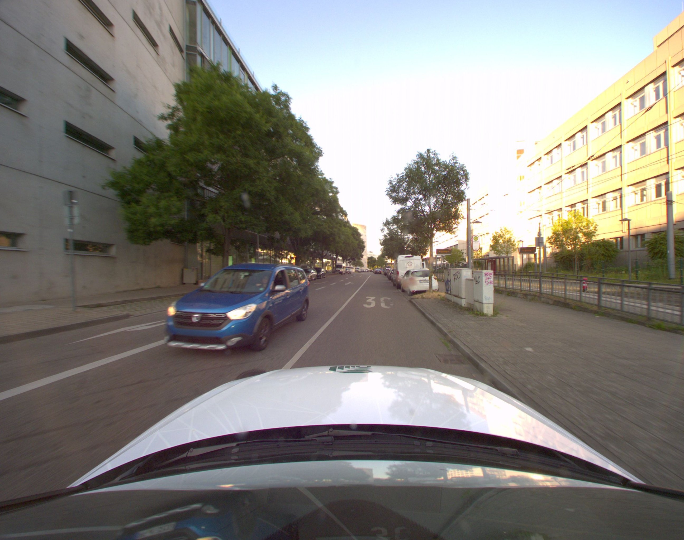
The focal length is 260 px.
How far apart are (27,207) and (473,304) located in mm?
14977

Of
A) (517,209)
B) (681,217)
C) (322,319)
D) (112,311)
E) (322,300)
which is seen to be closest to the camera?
(322,319)

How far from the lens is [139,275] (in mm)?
12990

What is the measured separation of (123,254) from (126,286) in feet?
4.90

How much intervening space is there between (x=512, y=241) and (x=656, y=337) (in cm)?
3708

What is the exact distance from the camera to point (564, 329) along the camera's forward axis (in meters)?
6.08

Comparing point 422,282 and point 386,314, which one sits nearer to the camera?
point 386,314

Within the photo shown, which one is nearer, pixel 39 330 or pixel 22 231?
pixel 39 330

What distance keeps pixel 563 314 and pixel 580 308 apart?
1026 millimetres

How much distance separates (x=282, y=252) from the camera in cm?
3391

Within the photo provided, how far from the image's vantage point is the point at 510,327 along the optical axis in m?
6.37

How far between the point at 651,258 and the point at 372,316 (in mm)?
29149

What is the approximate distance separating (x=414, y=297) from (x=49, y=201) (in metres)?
14.9

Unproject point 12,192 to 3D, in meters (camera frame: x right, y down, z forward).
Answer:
(-10.42, -2.35, 7.98)

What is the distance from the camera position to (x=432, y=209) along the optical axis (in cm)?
1362

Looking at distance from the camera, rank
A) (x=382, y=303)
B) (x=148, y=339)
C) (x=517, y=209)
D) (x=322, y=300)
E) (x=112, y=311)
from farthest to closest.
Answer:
1. (x=517, y=209)
2. (x=322, y=300)
3. (x=382, y=303)
4. (x=112, y=311)
5. (x=148, y=339)

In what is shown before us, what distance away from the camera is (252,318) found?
4.55 meters

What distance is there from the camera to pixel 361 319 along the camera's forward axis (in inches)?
320

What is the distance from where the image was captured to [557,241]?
25.9 metres

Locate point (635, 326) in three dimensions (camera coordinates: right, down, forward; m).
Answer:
(6.95, 1.39, 6.17)

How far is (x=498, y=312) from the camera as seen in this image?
8332 millimetres

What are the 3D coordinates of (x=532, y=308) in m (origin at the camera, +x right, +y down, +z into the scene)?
(6.63, 1.40, 9.14)

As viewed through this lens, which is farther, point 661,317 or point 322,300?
point 322,300
